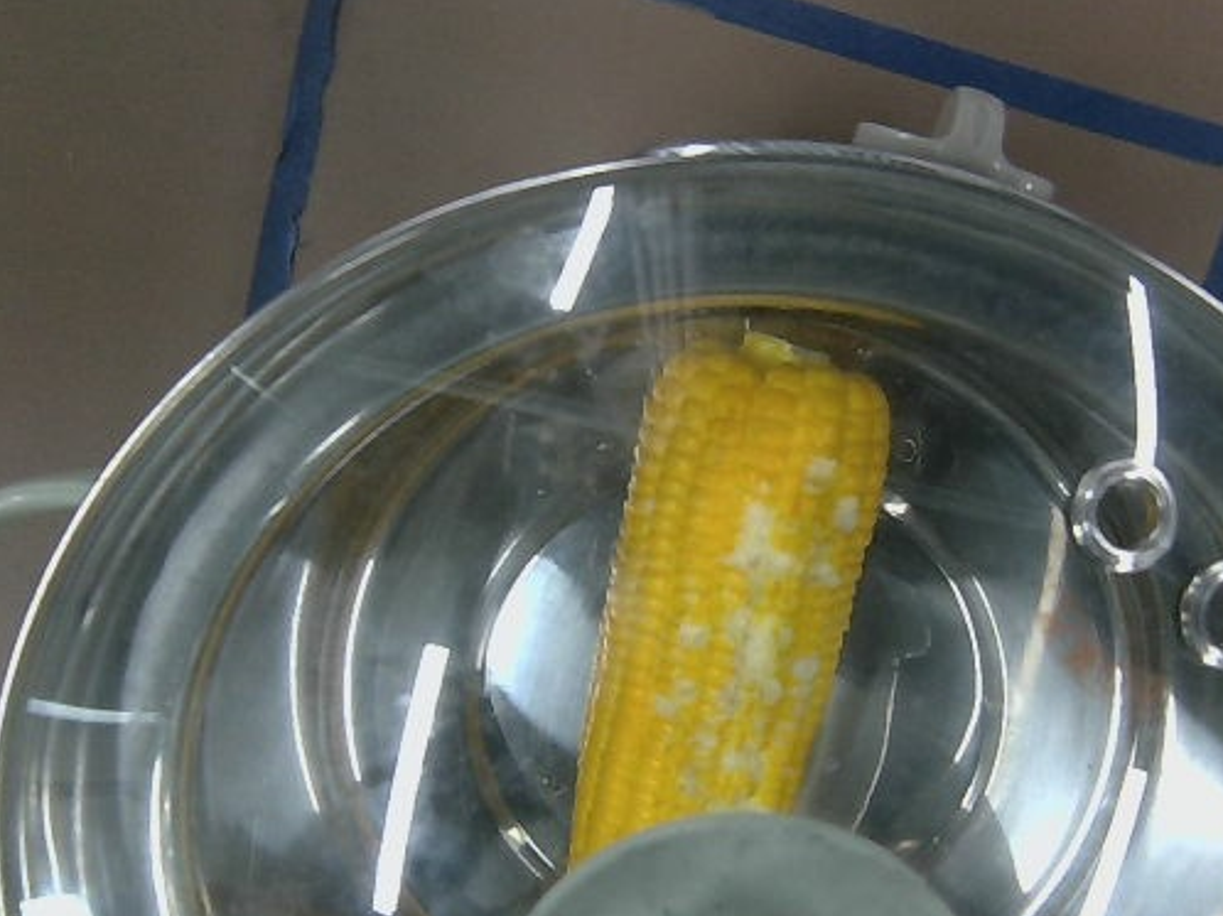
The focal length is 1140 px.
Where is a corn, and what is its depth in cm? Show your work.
Location: (757, 477)
Edges: (611, 587), (844, 635)
Span in the image = √((844 − 611)² + (635 − 587)²) = 238 px
Actual span ≈ 4.9 cm
Distance = focal length × actual span ÷ span in the image = 1140 × 4.9 ÷ 238 = 23.5 cm
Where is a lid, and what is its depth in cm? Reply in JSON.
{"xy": [1145, 691], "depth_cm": 25.1}
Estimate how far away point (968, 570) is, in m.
0.276
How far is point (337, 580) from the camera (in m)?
0.233
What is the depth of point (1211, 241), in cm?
29.8
